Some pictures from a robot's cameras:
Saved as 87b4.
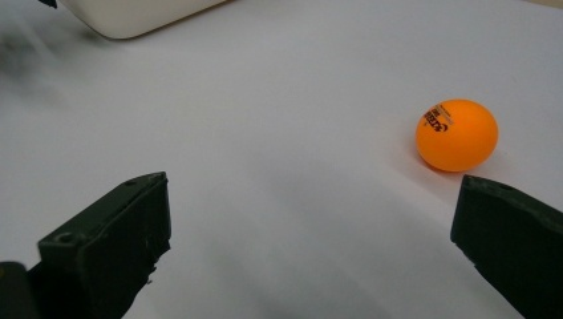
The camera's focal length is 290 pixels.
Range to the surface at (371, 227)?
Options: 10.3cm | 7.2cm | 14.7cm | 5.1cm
14.7cm

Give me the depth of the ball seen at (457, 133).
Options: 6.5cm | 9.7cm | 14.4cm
14.4cm

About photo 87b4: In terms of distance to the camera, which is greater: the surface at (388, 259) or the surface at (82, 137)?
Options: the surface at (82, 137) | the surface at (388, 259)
the surface at (82, 137)

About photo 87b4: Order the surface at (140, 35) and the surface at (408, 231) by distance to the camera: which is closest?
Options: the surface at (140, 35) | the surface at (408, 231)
the surface at (408, 231)

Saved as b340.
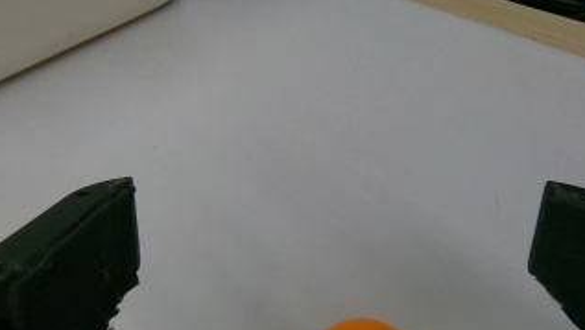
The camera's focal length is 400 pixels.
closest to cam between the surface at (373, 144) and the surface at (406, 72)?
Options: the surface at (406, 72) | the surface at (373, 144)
the surface at (373, 144)

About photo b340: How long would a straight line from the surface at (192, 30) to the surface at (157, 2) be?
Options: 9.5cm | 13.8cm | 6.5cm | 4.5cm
4.5cm

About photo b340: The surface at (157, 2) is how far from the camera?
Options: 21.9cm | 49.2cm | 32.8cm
32.8cm

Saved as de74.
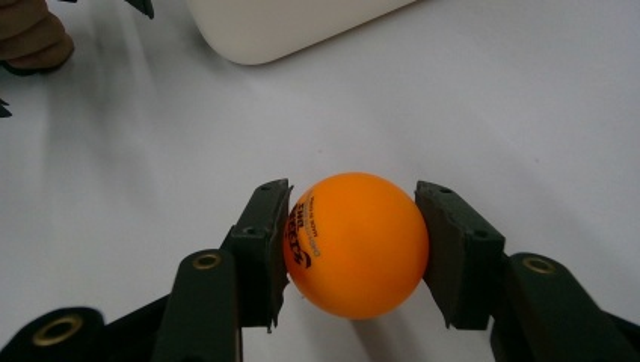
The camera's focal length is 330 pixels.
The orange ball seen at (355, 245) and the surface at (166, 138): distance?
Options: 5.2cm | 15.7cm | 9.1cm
15.7cm

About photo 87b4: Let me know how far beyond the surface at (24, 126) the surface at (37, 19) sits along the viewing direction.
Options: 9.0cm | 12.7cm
12.7cm

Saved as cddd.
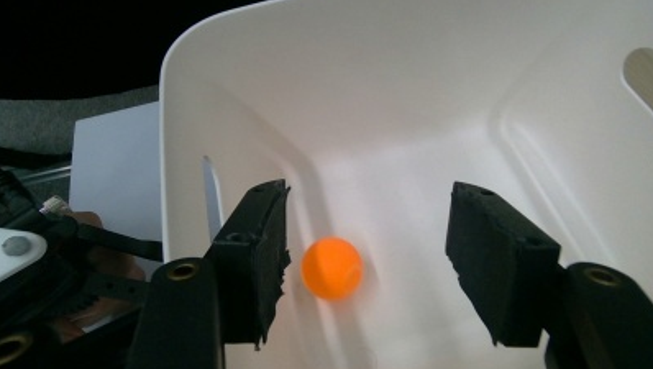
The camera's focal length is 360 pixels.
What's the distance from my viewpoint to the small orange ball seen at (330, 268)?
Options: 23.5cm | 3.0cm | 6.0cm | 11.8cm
23.5cm

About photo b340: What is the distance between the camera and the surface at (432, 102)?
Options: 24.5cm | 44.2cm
24.5cm

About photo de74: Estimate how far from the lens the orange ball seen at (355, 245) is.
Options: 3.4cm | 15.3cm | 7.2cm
7.2cm

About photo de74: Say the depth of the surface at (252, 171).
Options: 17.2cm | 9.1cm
17.2cm

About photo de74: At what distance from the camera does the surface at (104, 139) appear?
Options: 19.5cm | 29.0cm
19.5cm

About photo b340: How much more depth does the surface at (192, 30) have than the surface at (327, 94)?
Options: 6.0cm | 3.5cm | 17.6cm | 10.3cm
6.0cm

